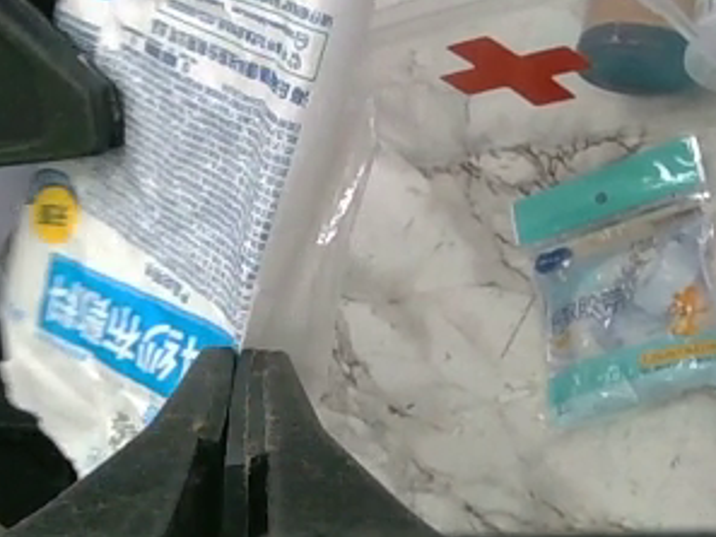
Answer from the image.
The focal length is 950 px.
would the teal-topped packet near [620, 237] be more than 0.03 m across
Yes
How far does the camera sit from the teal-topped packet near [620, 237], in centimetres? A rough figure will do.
36 cm
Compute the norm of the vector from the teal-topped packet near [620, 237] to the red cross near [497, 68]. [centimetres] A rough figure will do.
8 cm
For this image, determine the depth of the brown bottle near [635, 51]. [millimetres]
329 mm
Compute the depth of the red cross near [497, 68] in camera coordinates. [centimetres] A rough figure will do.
35 cm
